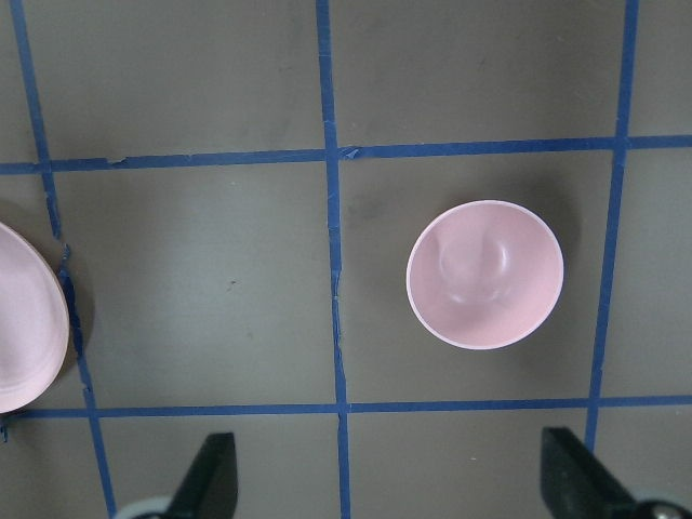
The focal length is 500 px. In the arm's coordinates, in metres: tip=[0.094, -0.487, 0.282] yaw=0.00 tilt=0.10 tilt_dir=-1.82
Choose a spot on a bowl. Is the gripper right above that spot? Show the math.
Bowl: pixel (486, 274)
Spot straight below the gripper: (372, 260)
Gap right in the picture ≈ 0.099 m
Gap up in the picture ≈ -0.013 m
Picture right, in the arm's axes = (cos(yaw), sin(yaw)) = (cos(0.00), sin(0.00)) = (1.000, 0.000)
Picture up, in the arm's axes = (-sin(yaw), cos(yaw)) = (0.000, 1.000)
Move = gap right · picture right + gap up · picture up = 0.099 · (1.000, 0.000) + (-0.013) · (0.000, 1.000) = (0.099, -0.013) m
New position = tip + move = (0.094, -0.487) + (0.099, -0.013) = (0.193, -0.500) m
Length of the move = √(0.099² + (-0.013)²) = 0.100 m
Lined up (within 0.02 m)? 0.100 ≥ 0.02, so no
